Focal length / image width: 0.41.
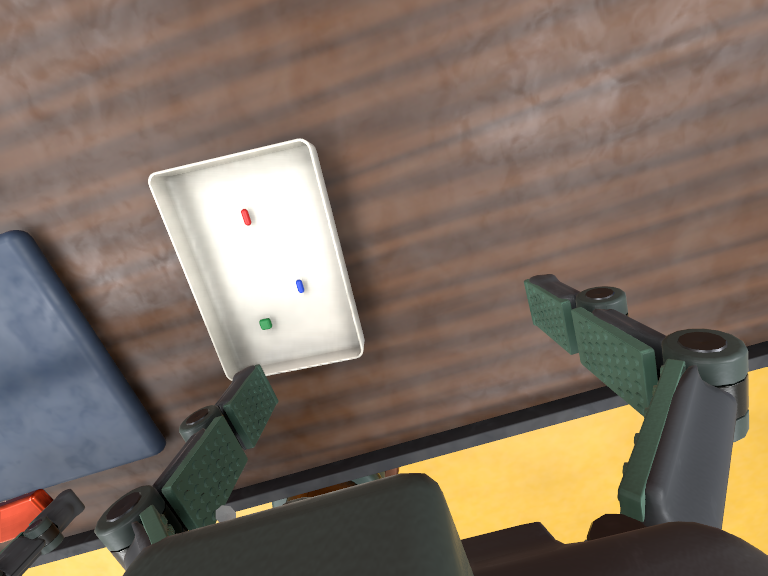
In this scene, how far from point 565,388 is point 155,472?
2.062ft

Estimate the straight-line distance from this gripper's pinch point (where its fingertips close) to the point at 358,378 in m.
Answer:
0.314

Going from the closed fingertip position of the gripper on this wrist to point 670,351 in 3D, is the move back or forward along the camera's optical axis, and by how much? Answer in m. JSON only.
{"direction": "back", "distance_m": 0.084}

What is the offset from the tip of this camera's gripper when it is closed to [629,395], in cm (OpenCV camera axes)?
(6.9, 0.4, -6.9)

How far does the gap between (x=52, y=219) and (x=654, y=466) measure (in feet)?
1.877

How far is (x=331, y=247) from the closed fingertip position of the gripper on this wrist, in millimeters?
258

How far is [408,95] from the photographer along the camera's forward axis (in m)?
0.361

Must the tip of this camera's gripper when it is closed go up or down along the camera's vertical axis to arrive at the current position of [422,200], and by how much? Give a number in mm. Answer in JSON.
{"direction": "up", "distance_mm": 132}

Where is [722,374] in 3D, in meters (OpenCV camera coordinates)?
(0.080, 0.020, 0.079)

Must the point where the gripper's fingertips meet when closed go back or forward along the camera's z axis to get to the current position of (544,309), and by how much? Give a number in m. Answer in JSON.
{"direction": "back", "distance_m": 0.024}

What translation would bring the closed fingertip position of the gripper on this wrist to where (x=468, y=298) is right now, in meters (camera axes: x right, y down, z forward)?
(0.105, -0.015, 0.261)

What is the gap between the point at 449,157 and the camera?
1.247 ft

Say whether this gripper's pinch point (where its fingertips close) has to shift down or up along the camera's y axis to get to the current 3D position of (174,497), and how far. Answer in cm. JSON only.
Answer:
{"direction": "down", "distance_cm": 3.7}

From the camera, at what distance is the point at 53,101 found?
0.361 m

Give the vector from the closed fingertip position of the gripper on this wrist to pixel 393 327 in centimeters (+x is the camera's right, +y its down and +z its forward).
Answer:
(0.7, 2.4, 27.3)

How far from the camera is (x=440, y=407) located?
48.1 centimetres

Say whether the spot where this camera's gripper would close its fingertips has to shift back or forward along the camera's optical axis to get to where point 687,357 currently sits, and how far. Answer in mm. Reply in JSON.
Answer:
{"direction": "back", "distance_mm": 88}

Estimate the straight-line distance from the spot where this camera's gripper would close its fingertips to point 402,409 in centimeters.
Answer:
34.5

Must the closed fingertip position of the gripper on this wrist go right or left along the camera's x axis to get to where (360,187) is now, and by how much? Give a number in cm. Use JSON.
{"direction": "left", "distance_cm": 3.3}

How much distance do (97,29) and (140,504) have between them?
1.532ft
